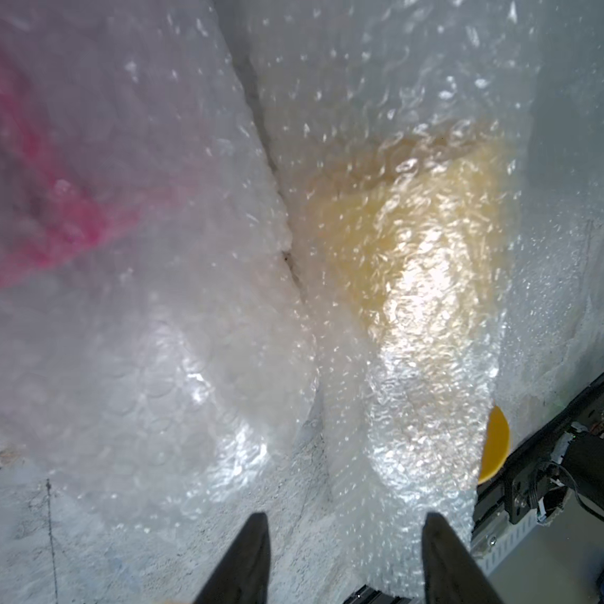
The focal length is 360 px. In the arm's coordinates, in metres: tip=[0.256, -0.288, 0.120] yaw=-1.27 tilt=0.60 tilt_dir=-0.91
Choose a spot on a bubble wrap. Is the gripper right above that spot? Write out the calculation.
Bubble wrap: at (67, 236)
Where the gripper would land: (286, 445)
Offset right in the image ~ -0.051 m
Offset up in the image ~ 0.070 m
Image right, in the arm's axes = (cos(yaw), sin(yaw)) = (cos(-1.27), sin(-1.27)) = (0.296, -0.955)
Image up, in the arm's axes = (-sin(yaw), cos(yaw)) = (0.955, 0.296)
Move = offset right * image right + offset up * image up = -0.051 * (0.296, -0.955) + 0.070 * (0.955, 0.296) = (0.052, 0.069) m
Target = tip + move = (0.256, -0.288) + (0.052, 0.069) = (0.308, -0.219) m
Length of the move = sqrt(0.052**2 + 0.069**2) = 0.086 m
Lined up (within 0.02 m)? 0.086 >= 0.02, so no
